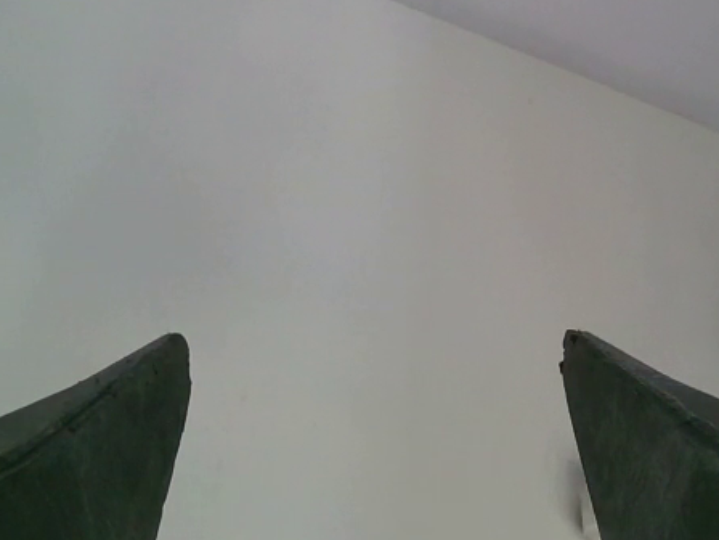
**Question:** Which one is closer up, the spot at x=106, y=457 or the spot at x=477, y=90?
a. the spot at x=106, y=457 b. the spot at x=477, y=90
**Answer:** a

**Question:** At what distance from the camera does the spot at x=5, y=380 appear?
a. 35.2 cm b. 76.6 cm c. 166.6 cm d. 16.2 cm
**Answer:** a

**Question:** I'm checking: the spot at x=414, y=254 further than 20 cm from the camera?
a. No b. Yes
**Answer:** b

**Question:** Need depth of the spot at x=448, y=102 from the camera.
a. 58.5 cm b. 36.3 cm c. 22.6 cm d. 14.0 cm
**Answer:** a

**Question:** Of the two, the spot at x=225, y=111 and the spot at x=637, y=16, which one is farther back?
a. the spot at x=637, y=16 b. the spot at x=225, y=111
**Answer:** a

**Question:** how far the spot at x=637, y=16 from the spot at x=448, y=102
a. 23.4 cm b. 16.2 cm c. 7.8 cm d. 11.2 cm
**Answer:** a

